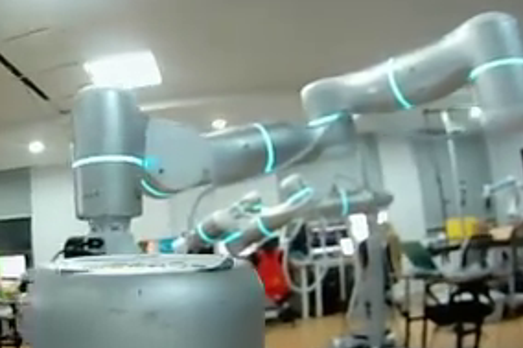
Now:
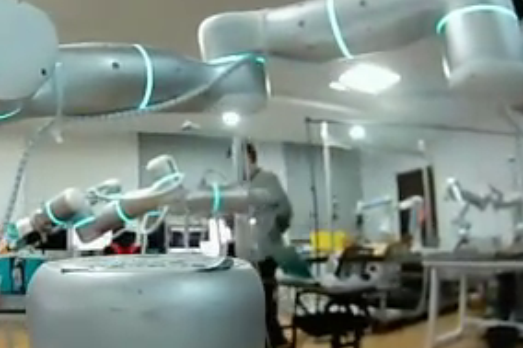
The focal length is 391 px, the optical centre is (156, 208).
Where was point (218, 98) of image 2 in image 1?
[321, 152]
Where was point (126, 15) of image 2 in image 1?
[240, 36]
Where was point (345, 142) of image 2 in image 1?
[466, 126]
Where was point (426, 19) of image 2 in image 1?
[460, 75]
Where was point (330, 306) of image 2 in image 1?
[458, 295]
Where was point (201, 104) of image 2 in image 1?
[311, 157]
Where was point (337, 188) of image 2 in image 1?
[465, 173]
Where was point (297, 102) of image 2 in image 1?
hidden
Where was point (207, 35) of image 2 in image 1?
[307, 101]
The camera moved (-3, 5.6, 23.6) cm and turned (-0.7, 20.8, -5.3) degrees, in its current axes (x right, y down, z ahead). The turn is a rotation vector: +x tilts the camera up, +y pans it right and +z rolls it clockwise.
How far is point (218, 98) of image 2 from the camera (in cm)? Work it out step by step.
Match in image 1: (321, 152)
Lens distortion: too large to triangulate
Depth by eye ~ 52.3 cm
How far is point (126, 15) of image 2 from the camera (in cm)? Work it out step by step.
Match in image 1: (240, 36)
Lens distortion: too large to triangulate
Depth by eye ~ 266.6 cm
